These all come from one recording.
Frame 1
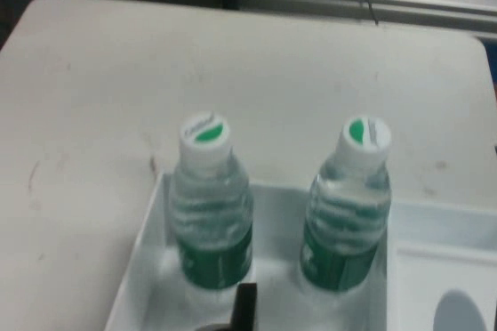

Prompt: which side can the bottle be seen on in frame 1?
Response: Right.

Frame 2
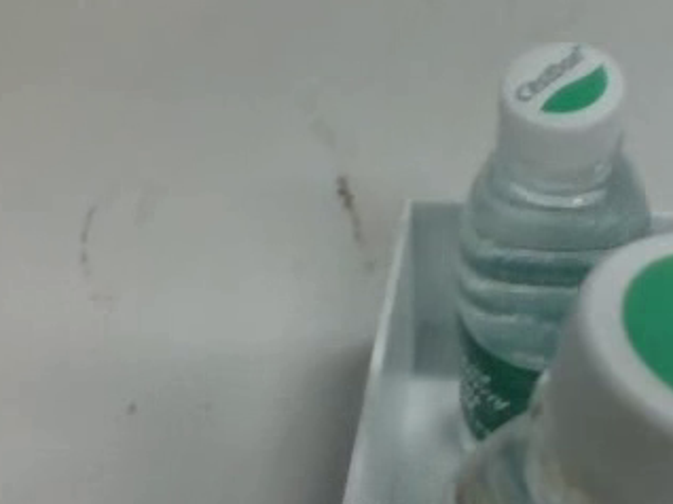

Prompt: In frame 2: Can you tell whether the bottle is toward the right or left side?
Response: Right.

